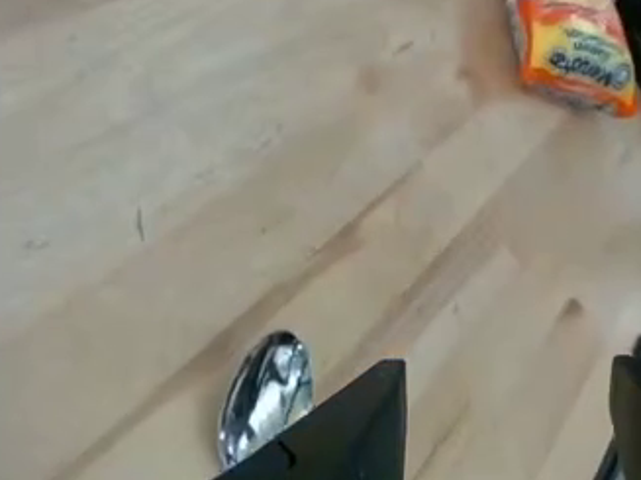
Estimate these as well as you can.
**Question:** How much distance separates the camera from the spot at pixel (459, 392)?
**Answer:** Around 34.1cm.

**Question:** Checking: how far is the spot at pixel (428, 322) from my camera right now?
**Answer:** Around 34.3cm.

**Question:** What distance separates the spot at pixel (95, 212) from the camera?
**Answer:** Around 26.9cm.

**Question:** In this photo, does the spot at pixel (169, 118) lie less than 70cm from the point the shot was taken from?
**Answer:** Yes.

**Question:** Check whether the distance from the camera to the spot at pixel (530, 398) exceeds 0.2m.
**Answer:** Yes.

